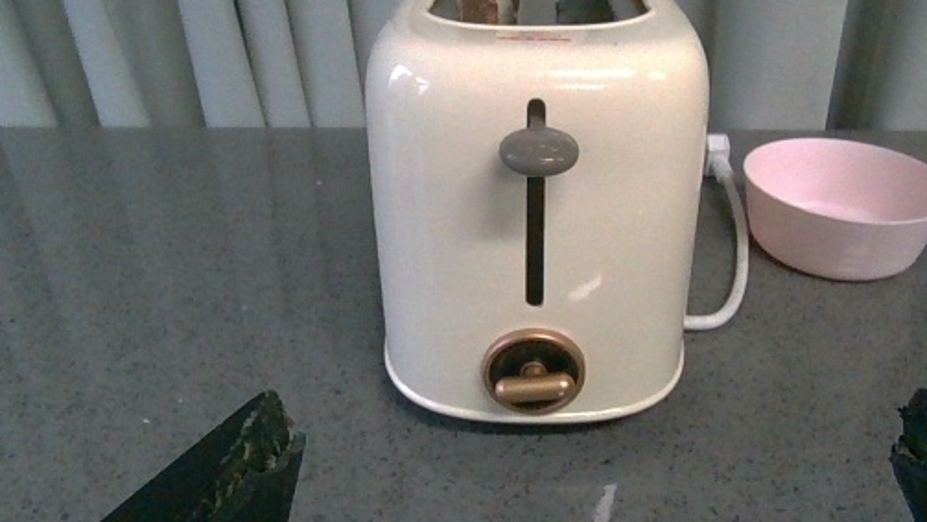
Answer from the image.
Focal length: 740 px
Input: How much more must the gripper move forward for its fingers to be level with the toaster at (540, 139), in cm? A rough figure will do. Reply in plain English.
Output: Ignoring sideways offset, the toaster at (540, 139) is ahead of the fingertips along the tool axis by 13 cm.
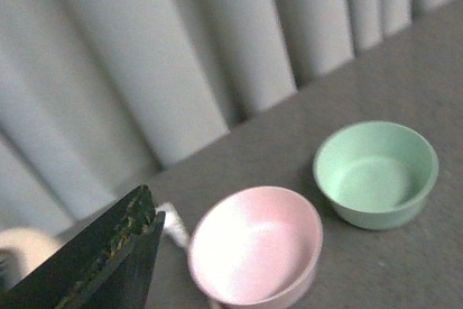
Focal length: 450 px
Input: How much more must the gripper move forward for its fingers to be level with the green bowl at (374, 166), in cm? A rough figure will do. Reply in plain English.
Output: Ignoring sideways offset, the green bowl at (374, 166) is ahead of the fingertips along the tool axis by 32 cm.
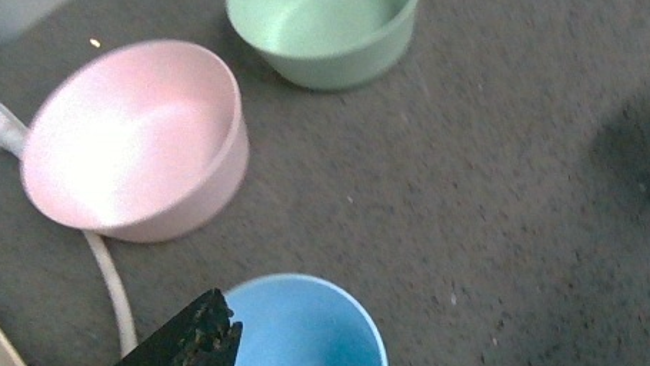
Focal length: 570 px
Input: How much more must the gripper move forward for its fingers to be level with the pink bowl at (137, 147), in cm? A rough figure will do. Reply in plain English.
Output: Ignoring sideways offset, the pink bowl at (137, 147) is ahead of the fingertips along the tool axis by 23 cm.
